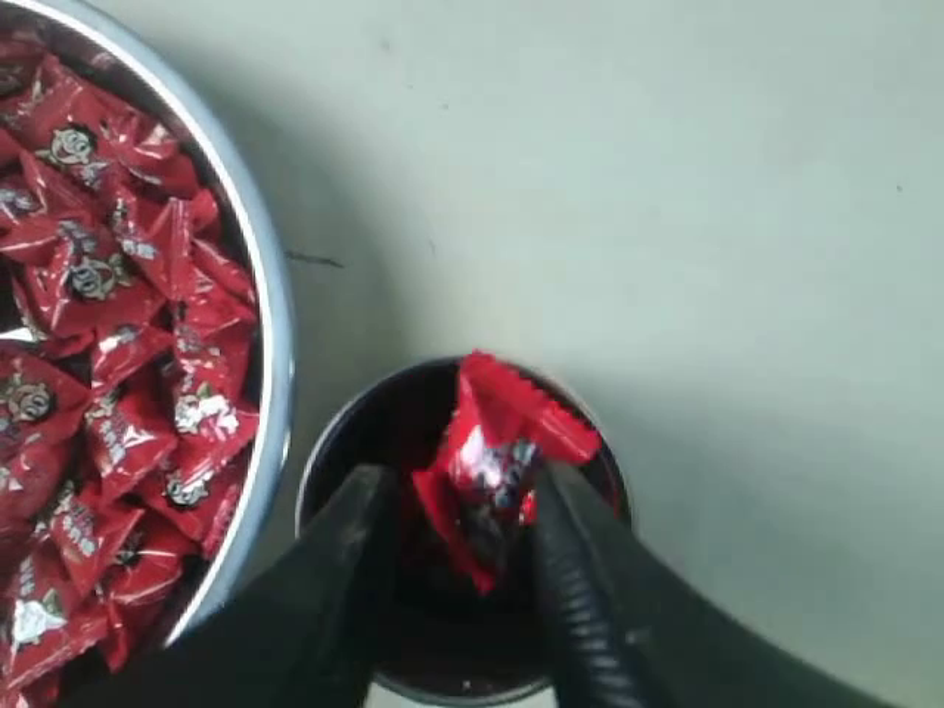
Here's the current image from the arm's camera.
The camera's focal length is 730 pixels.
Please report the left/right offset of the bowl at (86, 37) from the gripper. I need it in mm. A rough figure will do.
left 103
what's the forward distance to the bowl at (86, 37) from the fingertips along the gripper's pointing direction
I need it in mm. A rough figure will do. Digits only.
114
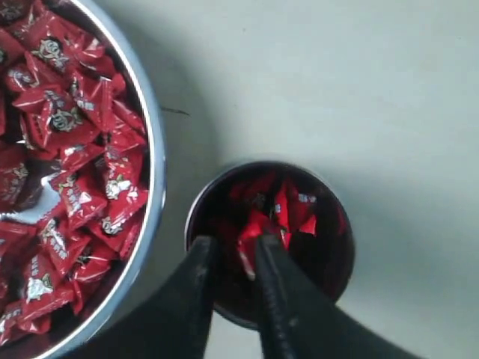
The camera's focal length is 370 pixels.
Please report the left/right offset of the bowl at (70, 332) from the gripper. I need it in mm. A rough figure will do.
left 83
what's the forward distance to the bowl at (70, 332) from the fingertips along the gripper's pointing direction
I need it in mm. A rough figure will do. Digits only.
45
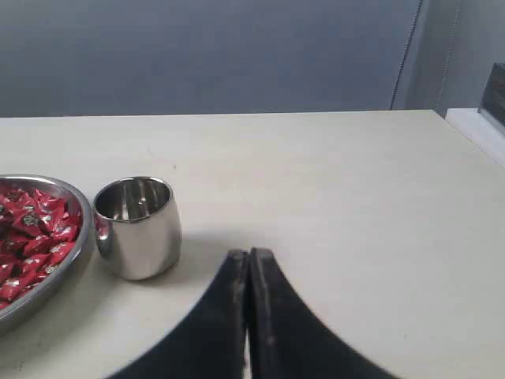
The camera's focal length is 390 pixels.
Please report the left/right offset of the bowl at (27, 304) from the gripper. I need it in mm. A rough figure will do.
left 164
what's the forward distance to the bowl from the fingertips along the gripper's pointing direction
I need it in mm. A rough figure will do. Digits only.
138
